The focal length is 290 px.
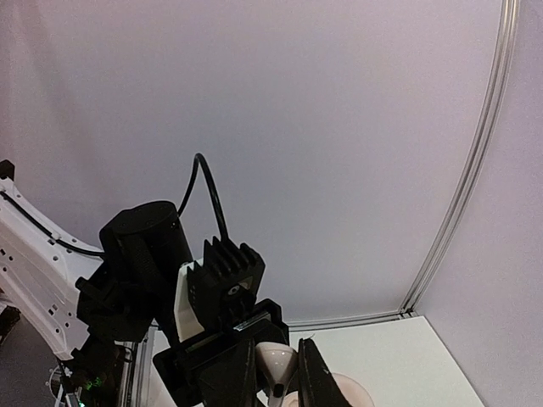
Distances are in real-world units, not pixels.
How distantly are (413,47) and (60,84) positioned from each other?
0.635m

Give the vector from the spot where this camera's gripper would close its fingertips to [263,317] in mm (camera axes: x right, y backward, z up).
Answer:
(-8, -110, -32)

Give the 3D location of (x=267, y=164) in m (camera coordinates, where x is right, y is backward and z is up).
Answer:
(-0.009, -0.504, 0.067)

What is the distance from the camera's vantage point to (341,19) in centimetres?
41.0

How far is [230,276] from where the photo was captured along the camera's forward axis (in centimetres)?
13.2

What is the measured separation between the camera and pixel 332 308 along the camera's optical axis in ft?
2.327

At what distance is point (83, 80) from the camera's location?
377 millimetres

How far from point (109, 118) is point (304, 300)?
0.574 metres

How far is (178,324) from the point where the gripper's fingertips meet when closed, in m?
0.103

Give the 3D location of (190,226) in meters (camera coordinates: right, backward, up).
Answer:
(-0.155, -0.530, -0.045)

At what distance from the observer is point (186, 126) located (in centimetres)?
44.9

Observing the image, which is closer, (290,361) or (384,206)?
(290,361)

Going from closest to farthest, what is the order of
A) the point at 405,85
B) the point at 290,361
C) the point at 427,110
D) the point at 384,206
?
the point at 290,361 → the point at 405,85 → the point at 427,110 → the point at 384,206

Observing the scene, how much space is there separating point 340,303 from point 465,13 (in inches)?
29.64

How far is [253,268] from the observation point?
0.460ft

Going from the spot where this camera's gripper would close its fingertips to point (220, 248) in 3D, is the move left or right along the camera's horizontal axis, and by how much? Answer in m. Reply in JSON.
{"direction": "left", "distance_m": 0.027}

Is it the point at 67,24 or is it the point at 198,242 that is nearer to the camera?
the point at 67,24

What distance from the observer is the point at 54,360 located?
1.291ft

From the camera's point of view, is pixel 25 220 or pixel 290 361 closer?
pixel 290 361

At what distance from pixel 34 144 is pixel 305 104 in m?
0.503

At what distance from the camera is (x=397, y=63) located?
18.05 inches

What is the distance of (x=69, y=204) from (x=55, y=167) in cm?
7.8

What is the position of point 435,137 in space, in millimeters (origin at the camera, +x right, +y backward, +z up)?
(350, -545, 139)

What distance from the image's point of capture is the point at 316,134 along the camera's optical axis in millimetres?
496

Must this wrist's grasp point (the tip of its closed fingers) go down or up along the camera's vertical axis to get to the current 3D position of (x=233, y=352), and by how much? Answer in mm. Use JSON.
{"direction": "down", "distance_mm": 43}

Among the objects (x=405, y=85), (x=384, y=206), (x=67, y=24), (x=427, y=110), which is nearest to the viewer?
(x=67, y=24)

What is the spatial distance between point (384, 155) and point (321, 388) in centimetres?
54.1
